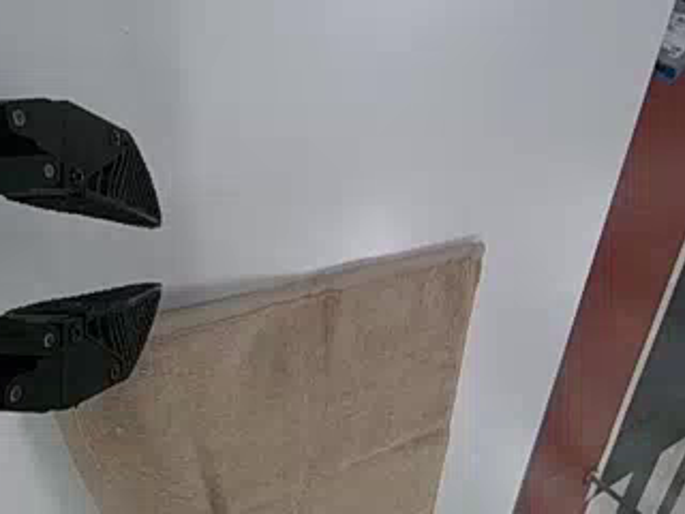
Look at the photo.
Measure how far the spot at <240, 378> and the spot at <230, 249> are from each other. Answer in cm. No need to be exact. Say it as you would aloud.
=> Nine centimetres
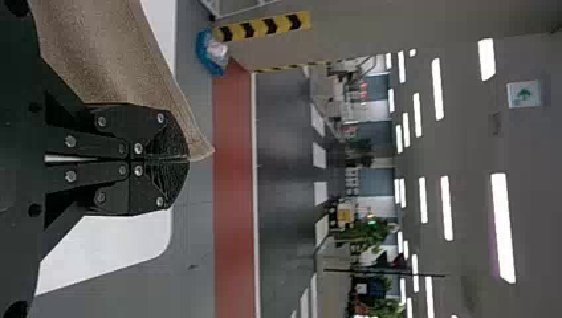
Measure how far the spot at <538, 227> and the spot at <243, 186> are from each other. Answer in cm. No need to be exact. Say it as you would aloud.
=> Two hundred eighty-four centimetres
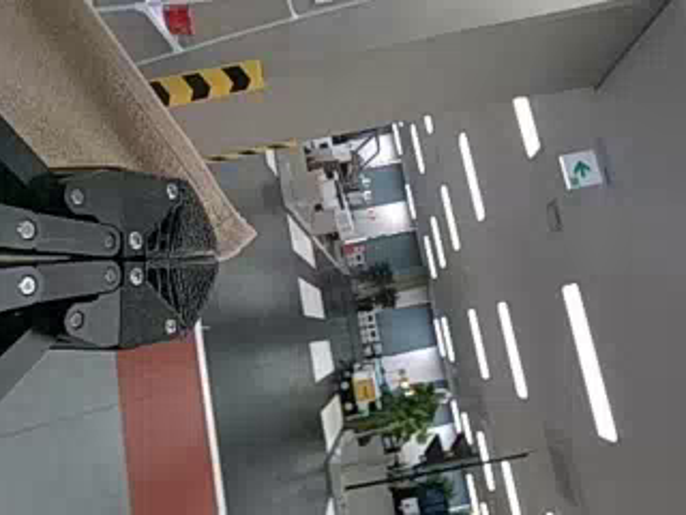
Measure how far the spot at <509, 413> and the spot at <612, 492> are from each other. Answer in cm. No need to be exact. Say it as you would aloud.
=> Three hundred thirty-six centimetres
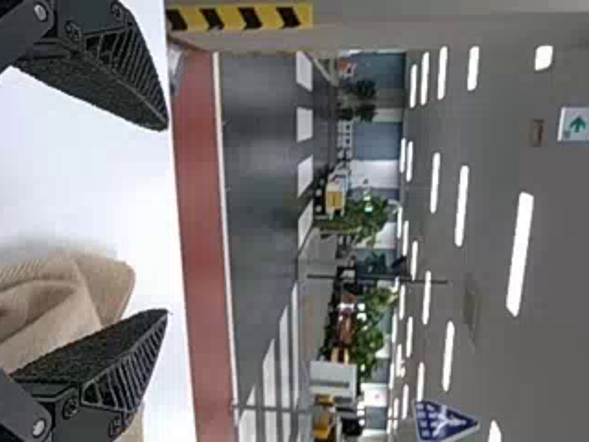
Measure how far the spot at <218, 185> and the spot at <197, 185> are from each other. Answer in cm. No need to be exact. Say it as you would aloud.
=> Forty centimetres
